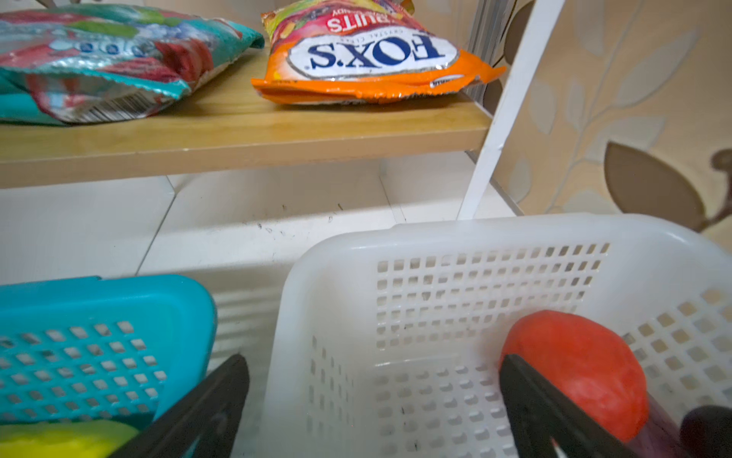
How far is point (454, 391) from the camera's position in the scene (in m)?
0.19

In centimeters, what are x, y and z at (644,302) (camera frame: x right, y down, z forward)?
(19.0, 5.3, 18.1)

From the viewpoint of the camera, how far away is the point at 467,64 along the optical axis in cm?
14.6

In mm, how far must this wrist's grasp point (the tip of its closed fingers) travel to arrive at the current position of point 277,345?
44

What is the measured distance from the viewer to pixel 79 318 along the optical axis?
0.12 meters

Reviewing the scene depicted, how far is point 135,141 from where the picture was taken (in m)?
0.11

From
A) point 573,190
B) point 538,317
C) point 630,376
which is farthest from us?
point 573,190

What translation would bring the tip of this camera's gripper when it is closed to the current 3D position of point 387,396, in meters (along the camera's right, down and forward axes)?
(0.010, 0.068, 0.092)

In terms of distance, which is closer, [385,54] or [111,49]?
[111,49]

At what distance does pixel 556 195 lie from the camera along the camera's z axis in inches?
14.06

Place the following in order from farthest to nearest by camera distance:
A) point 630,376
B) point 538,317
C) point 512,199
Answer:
point 512,199 → point 538,317 → point 630,376

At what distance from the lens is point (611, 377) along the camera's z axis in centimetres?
13.7

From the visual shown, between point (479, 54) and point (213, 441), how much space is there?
1.810 feet

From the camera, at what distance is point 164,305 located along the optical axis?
0.417 ft

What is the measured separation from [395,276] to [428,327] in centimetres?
5.6

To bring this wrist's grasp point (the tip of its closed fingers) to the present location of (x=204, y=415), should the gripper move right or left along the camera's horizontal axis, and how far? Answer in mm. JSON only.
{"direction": "left", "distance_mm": 41}

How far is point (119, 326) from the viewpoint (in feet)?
0.44

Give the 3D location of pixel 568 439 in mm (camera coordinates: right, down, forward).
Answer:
(53, 56, 70)

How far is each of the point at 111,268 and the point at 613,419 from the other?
41.2cm

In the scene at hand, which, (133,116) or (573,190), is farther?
(573,190)

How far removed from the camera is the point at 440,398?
0.614 feet

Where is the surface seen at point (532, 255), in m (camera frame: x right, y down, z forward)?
(0.106, 0.021, 0.174)

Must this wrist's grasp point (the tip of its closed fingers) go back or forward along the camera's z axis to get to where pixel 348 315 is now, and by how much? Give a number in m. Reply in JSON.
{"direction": "forward", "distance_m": 0.068}

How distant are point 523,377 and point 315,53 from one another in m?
0.16

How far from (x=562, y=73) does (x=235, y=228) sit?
1.465ft

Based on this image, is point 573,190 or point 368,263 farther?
point 573,190

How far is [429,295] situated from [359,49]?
0.15 m
